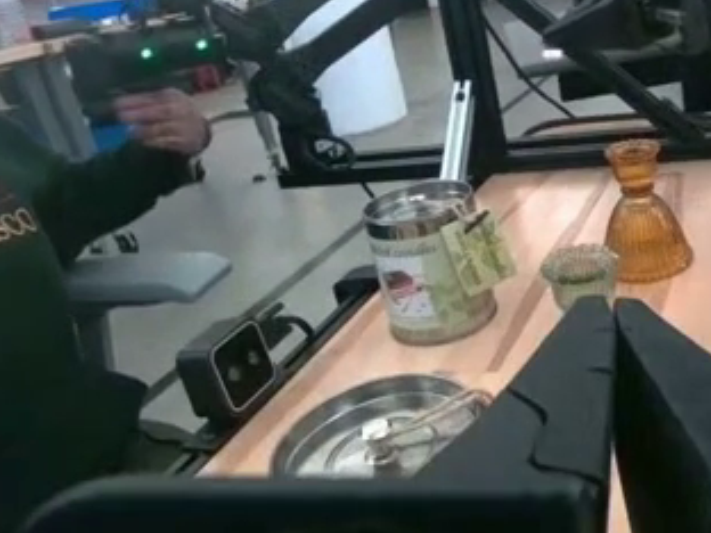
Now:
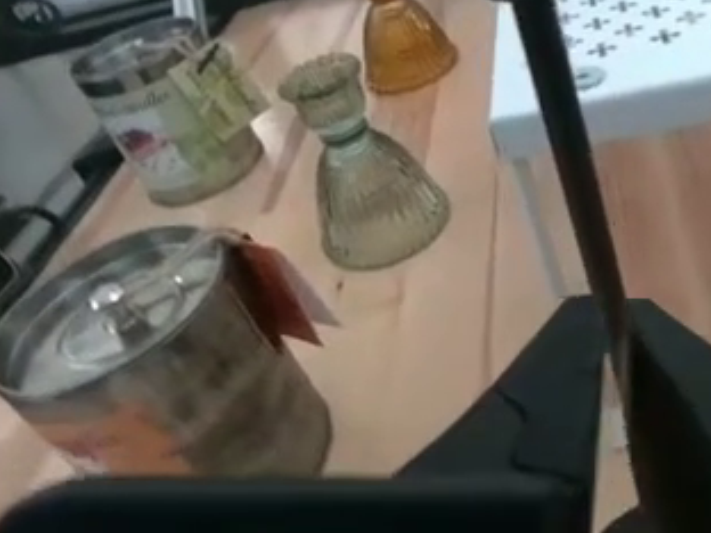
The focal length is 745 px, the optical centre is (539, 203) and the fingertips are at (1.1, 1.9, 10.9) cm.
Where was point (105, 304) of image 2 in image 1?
[374, 437]
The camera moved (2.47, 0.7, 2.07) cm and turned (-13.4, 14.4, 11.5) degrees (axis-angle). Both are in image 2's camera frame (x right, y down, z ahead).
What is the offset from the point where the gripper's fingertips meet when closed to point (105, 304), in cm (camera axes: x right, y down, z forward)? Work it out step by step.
Match in image 1: (374, 437)
Lens distortion: small
With the camera's turn undone = (374, 437) rotated by (13.4, -14.4, -11.5) degrees = (213, 315)
Parallax in x = 213 − 105 = 108 px
Pixels from centre = 213 − 539 = -326 px
Depth = (focal length × move right − pixels from centre × move ahead) / parallax = (745 × 2.47 − (-326) × 2.07) / 108 = (1840.15 − (-674.82)) / 108 = 2514.97 / 108 = 23.3 cm
Right of the camera = (x − centre x) × depth / focal length = (105 − 539) × 23.3 / 745 = -13.6 cm
Down from the camera = (y − centre y) × depth / focal length = (304 − 203) × 23.3 / 745 = 3.2 cm
Offset = (right, down, depth) − fingertips = (-13.6, 3.2, 23.3) − (1.1, 1.9, 10.9) = (-14.7, 1.3, 12.4) cm
Is that point where the fingertips would close? no
